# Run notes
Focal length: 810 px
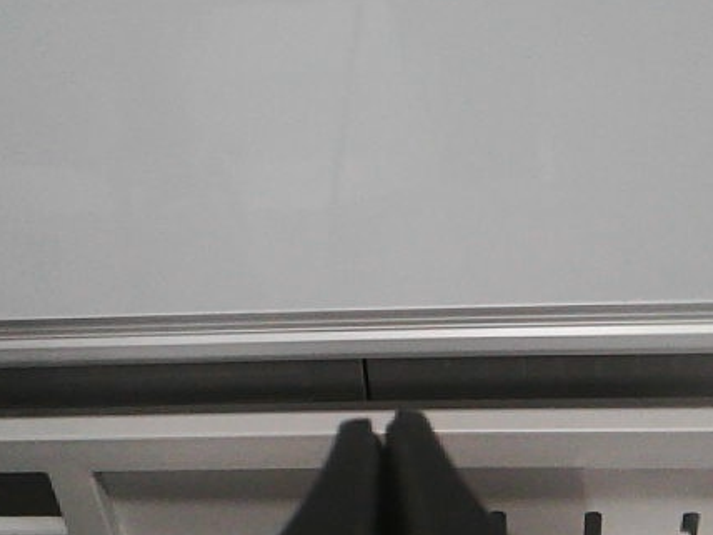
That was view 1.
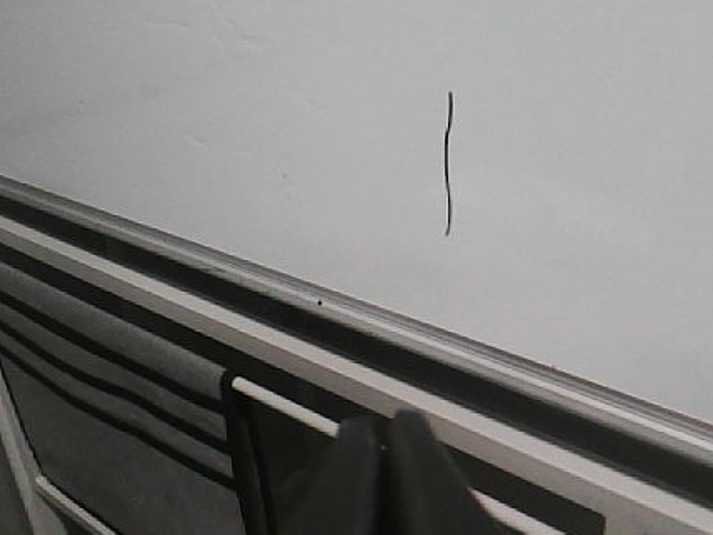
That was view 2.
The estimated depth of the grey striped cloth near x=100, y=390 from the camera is 0.756 m.
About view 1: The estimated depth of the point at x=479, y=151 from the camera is 0.264 m.
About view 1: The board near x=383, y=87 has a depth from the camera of 0.258 m.
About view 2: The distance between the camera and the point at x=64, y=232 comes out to 0.708 m.
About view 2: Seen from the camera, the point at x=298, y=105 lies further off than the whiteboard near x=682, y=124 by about 0.136 m.
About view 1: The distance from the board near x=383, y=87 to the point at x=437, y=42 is 0.022 m.
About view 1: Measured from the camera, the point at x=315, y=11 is 0.249 m away.
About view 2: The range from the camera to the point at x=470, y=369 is 0.425 m.
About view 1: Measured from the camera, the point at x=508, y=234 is 0.277 m away.
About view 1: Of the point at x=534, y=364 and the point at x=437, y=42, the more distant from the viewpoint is the point at x=534, y=364.
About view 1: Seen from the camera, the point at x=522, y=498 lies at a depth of 0.343 m.
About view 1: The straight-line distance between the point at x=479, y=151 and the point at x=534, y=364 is 0.087 m.
